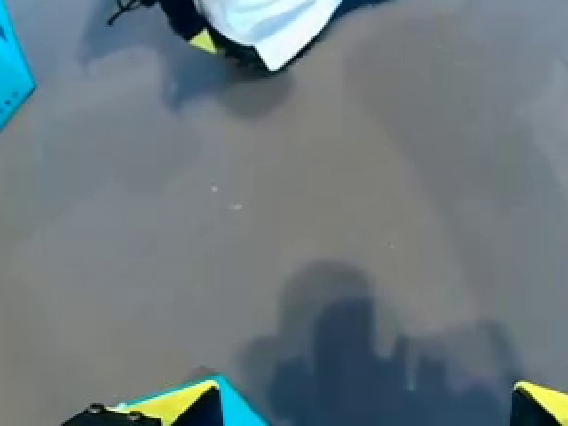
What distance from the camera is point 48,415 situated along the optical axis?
318mm

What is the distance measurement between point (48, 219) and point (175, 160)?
0.15 m

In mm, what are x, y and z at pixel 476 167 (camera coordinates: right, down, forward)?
(161, -40, 314)

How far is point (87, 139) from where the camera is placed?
38.8 cm

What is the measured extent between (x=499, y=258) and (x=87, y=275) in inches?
14.29

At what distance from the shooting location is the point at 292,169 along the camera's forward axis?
0.34m

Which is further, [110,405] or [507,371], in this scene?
[110,405]

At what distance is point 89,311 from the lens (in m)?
0.34

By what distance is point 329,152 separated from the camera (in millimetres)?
338

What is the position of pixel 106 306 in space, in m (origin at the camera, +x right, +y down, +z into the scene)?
(-0.163, 0.079, 0.335)

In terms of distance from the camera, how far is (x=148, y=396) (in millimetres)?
307

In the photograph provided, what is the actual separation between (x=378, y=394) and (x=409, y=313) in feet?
0.22

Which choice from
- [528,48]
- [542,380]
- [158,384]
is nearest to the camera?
[542,380]

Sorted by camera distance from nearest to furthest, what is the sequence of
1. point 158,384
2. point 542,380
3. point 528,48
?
point 542,380 < point 158,384 < point 528,48

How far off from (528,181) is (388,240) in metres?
0.14

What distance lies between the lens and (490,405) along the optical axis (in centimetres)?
26.0

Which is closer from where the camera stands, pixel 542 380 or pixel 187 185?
pixel 542 380

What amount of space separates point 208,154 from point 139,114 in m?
0.10

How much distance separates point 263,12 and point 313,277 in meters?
0.22

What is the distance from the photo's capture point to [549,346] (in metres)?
0.26

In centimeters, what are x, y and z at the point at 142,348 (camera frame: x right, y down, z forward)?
(-12.4, 11.1, 31.9)

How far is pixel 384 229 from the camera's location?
313 millimetres

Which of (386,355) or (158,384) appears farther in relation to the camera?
(158,384)
